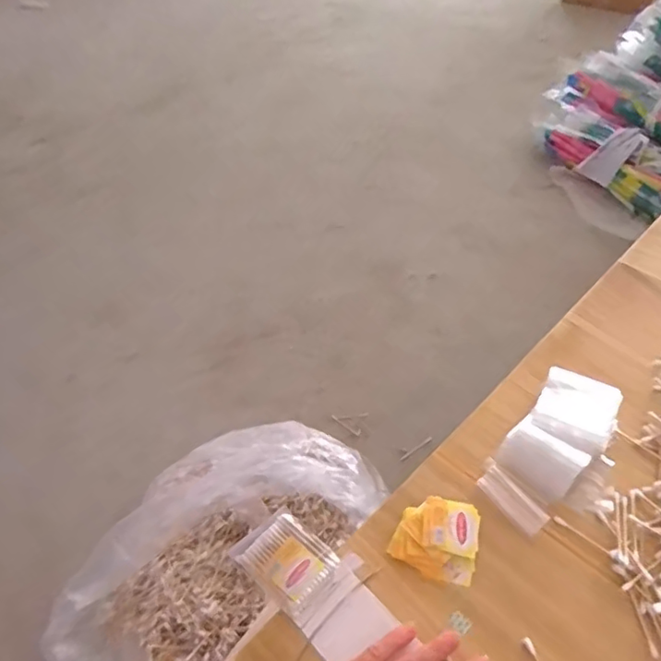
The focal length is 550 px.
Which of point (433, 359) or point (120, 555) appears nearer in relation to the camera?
point (120, 555)

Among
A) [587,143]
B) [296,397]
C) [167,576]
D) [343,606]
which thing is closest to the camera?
[343,606]

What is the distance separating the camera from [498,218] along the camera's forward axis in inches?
60.35

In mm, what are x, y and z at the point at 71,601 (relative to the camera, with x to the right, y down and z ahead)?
(-389, 407, 830)

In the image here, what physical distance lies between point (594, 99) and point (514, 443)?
1420 mm

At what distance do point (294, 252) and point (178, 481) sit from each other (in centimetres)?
74.1

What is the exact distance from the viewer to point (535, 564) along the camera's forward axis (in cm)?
46.1

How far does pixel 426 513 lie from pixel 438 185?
51.95 inches

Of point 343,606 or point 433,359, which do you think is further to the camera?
point 433,359

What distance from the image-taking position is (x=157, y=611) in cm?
79.8

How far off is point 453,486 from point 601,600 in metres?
0.143

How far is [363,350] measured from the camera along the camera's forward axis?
123.5cm

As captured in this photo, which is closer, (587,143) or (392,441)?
(392,441)

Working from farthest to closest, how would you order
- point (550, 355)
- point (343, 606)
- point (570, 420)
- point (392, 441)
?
1. point (392, 441)
2. point (550, 355)
3. point (570, 420)
4. point (343, 606)

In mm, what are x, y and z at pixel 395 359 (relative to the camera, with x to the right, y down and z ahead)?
(145, 65, 1232)

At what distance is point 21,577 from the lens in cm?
126.8

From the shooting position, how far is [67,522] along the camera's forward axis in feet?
4.222

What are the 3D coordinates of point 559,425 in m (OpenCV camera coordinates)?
(0.210, 0.087, 0.506)

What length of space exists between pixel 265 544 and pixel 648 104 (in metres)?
1.526

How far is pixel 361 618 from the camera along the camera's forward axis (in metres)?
0.451

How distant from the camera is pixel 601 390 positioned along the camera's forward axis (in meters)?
0.528

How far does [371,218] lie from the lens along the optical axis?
1571mm

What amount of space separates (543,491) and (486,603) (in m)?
0.107
